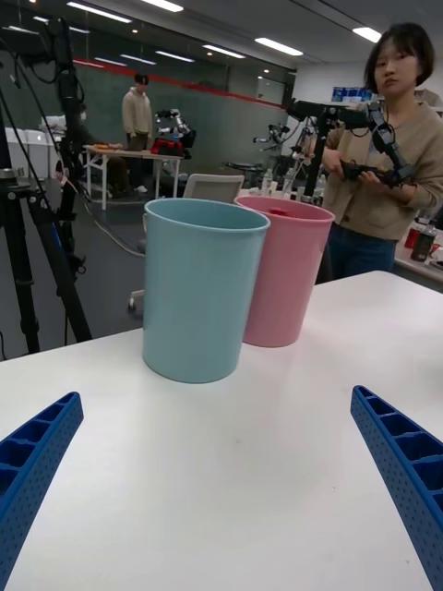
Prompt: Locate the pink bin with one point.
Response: <281, 278>

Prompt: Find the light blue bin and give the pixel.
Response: <197, 295>

